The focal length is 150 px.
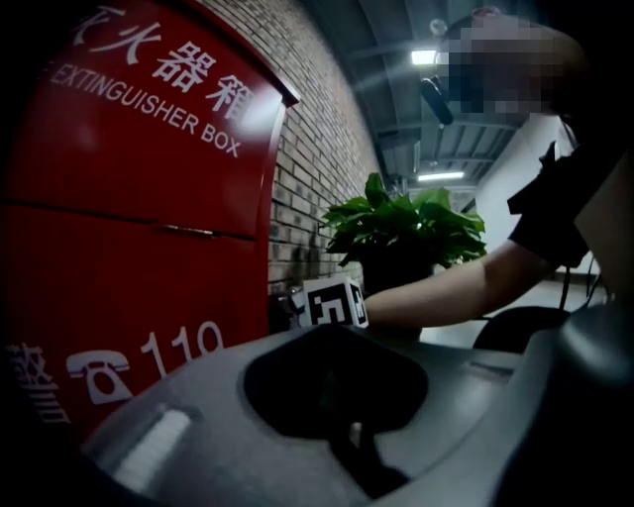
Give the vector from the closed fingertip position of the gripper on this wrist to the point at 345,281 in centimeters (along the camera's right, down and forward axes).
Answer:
(1.9, -1.8, 5.8)

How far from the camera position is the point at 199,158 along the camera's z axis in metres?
0.091

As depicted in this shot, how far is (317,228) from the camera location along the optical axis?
677mm

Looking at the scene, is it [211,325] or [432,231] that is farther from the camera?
[432,231]

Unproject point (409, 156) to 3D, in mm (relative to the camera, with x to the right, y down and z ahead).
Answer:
(1730, -1864, 2422)

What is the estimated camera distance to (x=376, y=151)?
2.462 meters

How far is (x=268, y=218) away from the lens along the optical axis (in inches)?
6.64

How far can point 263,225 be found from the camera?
0.162 metres

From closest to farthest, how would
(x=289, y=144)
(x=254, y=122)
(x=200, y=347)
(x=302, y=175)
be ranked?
(x=200, y=347), (x=254, y=122), (x=289, y=144), (x=302, y=175)

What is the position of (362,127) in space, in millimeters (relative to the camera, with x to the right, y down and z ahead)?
(496, -1537, 1509)

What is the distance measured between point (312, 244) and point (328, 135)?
2.110 feet

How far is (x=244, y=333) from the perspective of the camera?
139 millimetres

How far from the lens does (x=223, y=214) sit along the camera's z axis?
0.389 feet

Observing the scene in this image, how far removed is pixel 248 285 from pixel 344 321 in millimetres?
109

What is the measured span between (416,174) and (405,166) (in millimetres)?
439

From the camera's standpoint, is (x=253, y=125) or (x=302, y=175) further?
(x=302, y=175)

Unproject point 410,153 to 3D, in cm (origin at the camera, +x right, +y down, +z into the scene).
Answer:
(171.8, -188.8, 235.4)

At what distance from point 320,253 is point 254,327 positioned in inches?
22.58

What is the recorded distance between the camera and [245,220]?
140 mm

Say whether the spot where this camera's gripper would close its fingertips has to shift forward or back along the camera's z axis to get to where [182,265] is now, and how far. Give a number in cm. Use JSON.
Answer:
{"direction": "back", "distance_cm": 2.1}

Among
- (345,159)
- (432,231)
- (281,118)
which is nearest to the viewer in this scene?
(281,118)

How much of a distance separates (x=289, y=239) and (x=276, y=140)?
362 mm

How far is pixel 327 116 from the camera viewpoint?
27.77 inches

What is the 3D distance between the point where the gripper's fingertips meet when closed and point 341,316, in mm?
49

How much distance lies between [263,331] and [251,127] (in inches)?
9.35

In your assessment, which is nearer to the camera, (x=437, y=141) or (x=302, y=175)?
(x=302, y=175)

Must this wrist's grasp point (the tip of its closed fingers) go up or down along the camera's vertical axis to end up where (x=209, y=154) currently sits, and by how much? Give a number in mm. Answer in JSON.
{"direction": "up", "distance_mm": 136}
